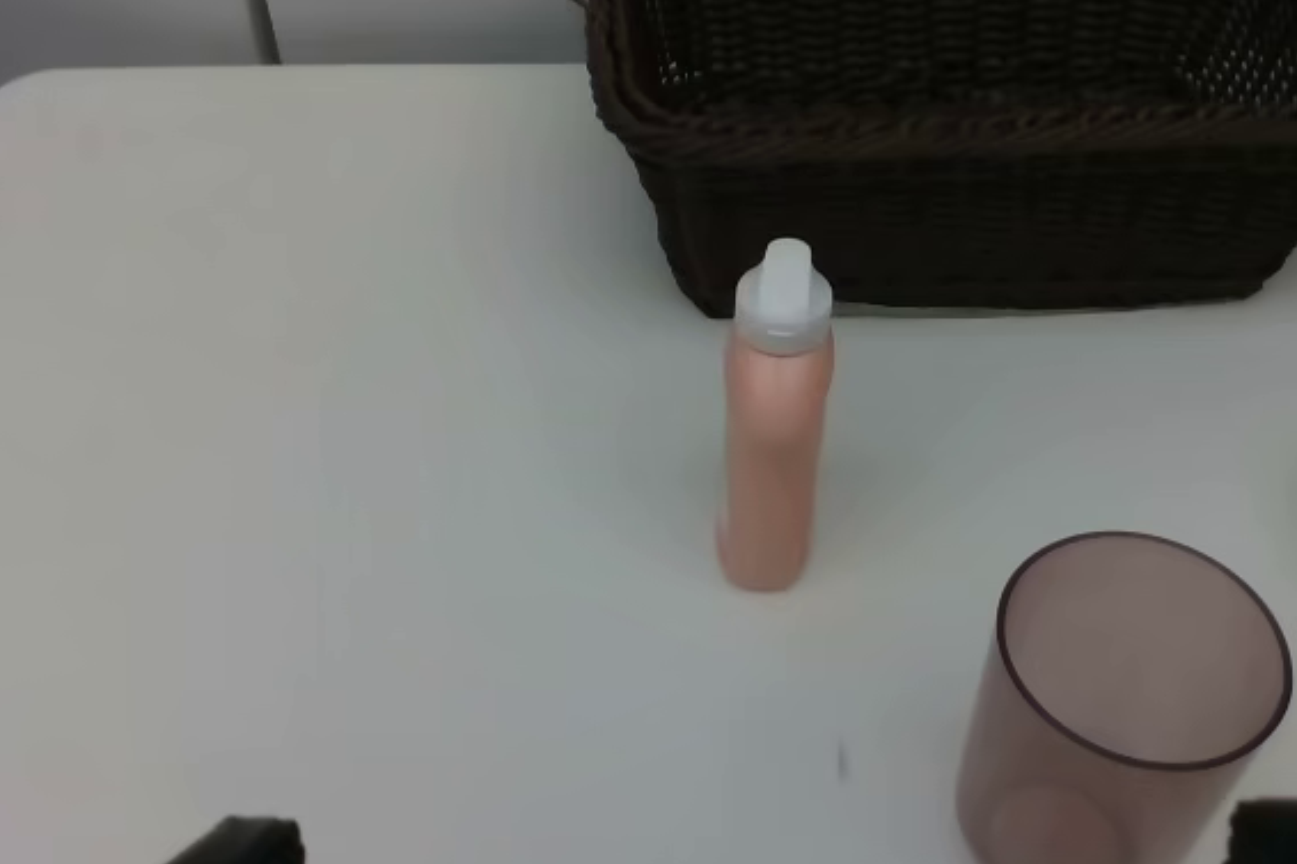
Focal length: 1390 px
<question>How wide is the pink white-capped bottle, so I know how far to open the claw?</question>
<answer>3.0cm</answer>
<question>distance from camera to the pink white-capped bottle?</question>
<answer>41.0cm</answer>
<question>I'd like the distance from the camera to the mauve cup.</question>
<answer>40.1cm</answer>
